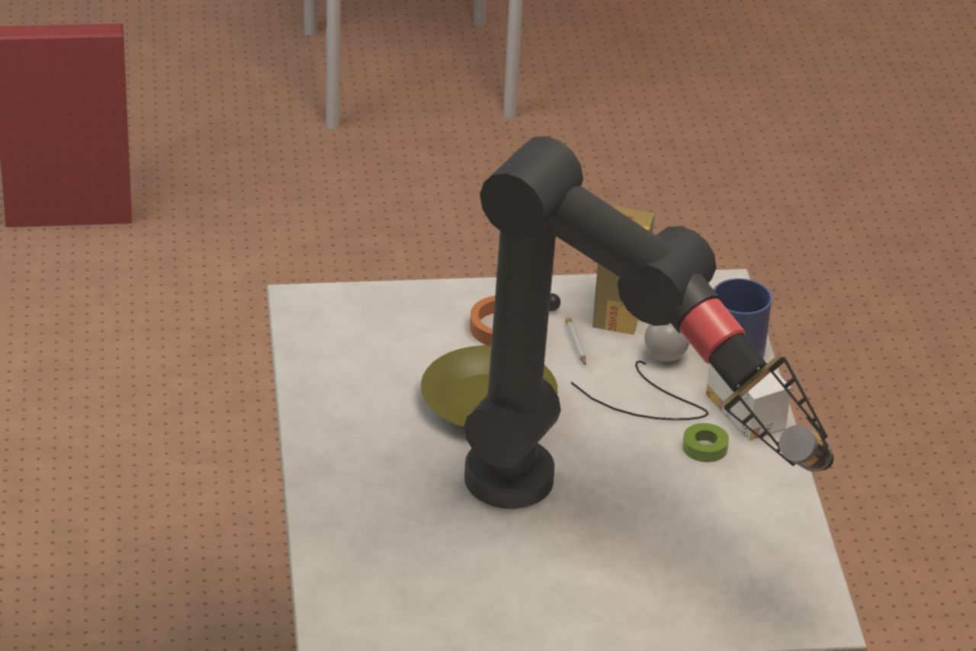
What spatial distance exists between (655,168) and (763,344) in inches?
68.41

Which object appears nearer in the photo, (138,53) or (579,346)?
(579,346)

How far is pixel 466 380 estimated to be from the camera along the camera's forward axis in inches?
157.34

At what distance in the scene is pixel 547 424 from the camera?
3.751m

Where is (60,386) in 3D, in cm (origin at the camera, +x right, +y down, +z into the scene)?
(-78.7, 11.3, 509.2)

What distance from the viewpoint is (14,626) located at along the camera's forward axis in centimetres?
458.2

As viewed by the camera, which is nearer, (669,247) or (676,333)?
(669,247)

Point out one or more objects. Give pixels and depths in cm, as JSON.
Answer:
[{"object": "pencil", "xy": [576, 340], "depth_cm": 407.5}]

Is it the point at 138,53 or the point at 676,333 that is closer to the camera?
the point at 676,333

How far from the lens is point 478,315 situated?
4.101m

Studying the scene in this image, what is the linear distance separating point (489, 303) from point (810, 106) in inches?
79.68

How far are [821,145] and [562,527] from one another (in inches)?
89.49

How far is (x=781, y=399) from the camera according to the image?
3.903 m

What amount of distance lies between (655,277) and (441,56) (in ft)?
8.407

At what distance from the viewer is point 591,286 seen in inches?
165.37

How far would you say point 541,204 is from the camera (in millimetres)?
3464

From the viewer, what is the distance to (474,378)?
4001 millimetres

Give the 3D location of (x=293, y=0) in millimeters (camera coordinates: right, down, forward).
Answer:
(-437, -733, 6235)
